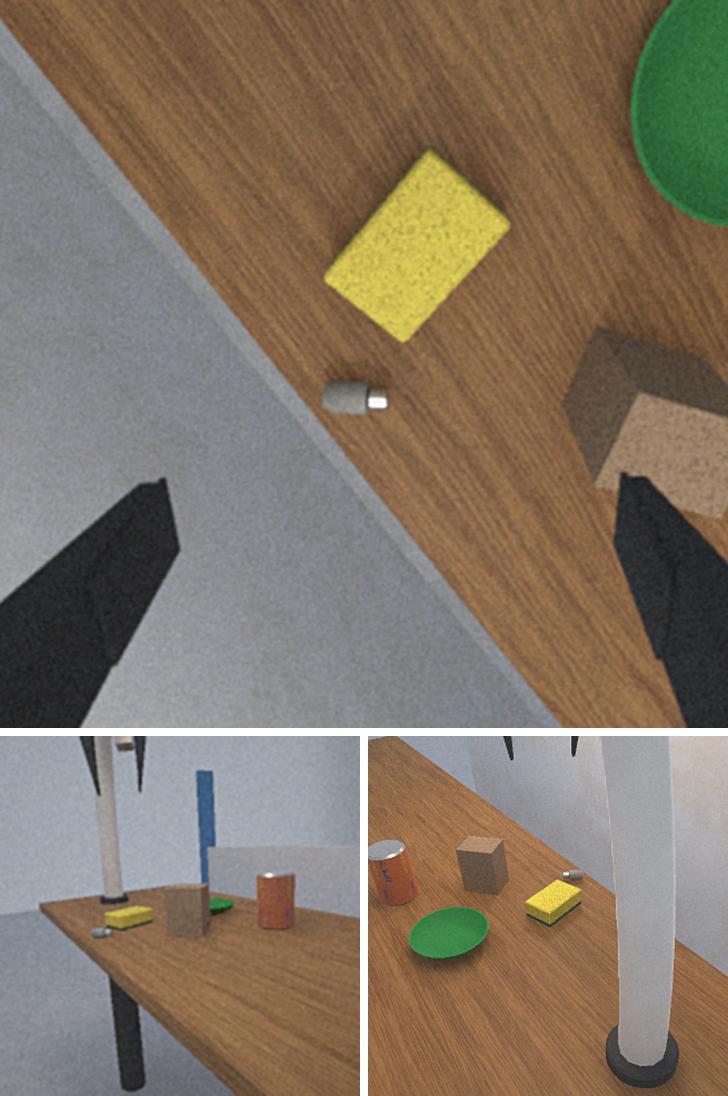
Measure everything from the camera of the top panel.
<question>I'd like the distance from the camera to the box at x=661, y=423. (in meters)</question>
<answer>Close to 0.324 m.</answer>
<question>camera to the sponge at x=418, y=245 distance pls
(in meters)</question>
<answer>I'd estimate 0.363 m.</answer>
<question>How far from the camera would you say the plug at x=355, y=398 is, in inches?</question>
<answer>The depth is 16.5 in.</answer>
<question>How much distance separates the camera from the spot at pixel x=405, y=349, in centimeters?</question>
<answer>Roughly 42.4 cm.</answer>
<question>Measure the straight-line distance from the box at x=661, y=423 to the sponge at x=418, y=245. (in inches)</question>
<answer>Somewhere around 6.2 in.</answer>
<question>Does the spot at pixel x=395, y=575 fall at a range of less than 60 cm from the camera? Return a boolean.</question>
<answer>False</answer>
